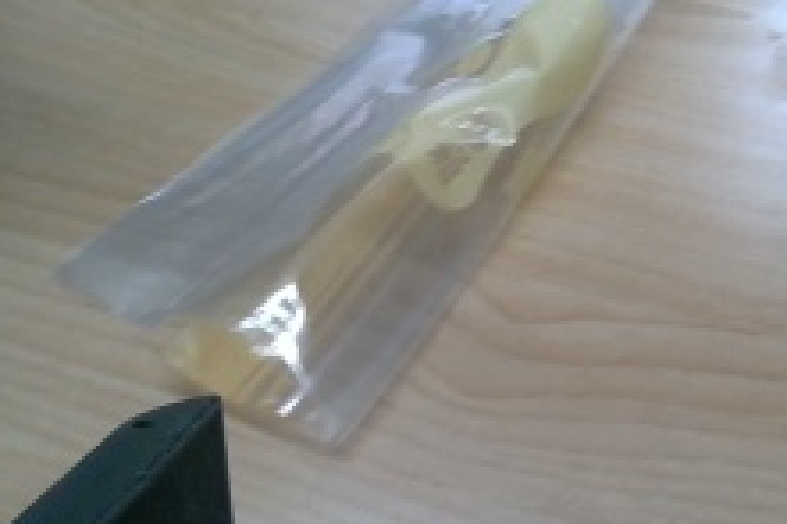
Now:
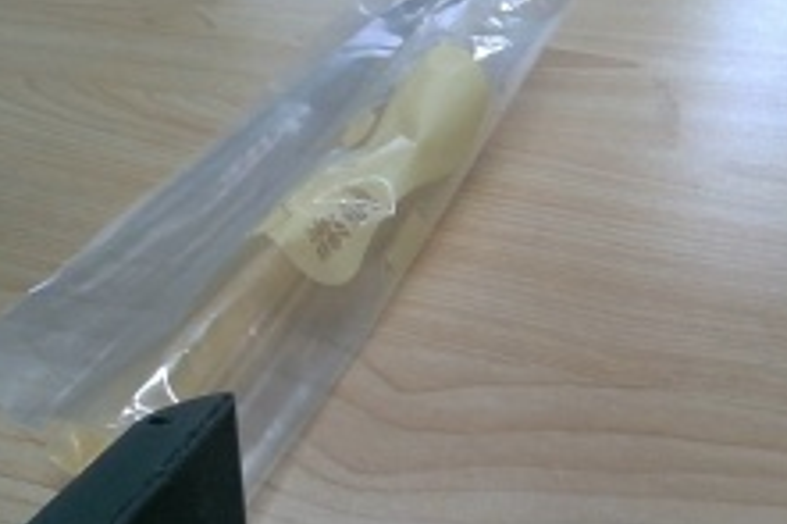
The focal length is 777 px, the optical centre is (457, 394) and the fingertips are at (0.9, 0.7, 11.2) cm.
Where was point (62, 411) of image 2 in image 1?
[176, 318]
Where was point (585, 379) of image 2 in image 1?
[699, 321]
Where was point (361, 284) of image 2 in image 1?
[475, 214]
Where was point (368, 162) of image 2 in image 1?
[489, 90]
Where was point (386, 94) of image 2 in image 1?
[501, 27]
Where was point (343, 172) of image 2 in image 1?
[463, 99]
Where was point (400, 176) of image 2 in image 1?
[521, 106]
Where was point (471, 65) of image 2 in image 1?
[592, 0]
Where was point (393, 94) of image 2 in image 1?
[510, 26]
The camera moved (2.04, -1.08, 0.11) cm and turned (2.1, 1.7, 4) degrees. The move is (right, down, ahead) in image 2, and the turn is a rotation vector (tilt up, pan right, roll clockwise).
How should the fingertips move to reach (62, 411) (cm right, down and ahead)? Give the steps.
In image 1: (176, 318)
Lens distortion: small
With the camera's turn undone = (176, 318) rotated by (-2.1, -1.7, -4) degrees = (147, 367)
Disparity in x = 147 - 62 = 85 px
Pixels from centre = 147 - 457 = -310 px
Depth = (focal length * move right - pixels from centre * move ahead) / disparity = (777 * 2.04 - (-310) * 0.11) / 85 = (1585.08 - (-34.1)) / 85 = 1619.18 / 85 = 19.0 cm
Right of the camera = (x - centre x) * depth / focal length = (62 - 457) * 19.0 / 777 = -9.7 cm
Down from the camera = (y - centre y) * depth / focal length = (411 - 394) * 19.0 / 777 = 0.4 cm
From the fingertips = (right, down, depth) - fingertips = (-9.7, 0.4, 19.0) - (0.9, 0.7, 11.2) = (-10.6, -0.3, 7.8) cm
If I closed now, would that point be between the fingertips? no
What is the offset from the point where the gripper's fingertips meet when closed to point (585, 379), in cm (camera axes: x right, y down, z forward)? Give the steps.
In image 1: (699, 321)
Lens distortion: small
With the camera's turn undone = (699, 321) rotated by (-2.1, -1.7, -4) degrees = (669, 334)
Disparity in x = 669 - 585 = 84 px
Pixels from centre = 669 - 457 = 212 px
Depth = (focal length * move right - pixels from centre * move ahead) / disparity = (777 * 2.04 - 212 * 0.11) / 84 = (1585.08 - 23.32) / 84 = 1561.76 / 84 = 18.6 cm
Right of the camera = (x - centre x) * depth / focal length = (585 - 457) * 18.6 / 777 = 3.1 cm
Down from the camera = (y - centre y) * depth / focal length = (379 - 394) * 18.6 / 777 = -0.4 cm
From the fingertips = (right, down, depth) - fingertips = (3.1, -0.4, 18.6) - (0.9, 0.7, 11.2) = (2.2, -1.1, 7.4) cm
If I closed now, would that point be between the fingertips? no
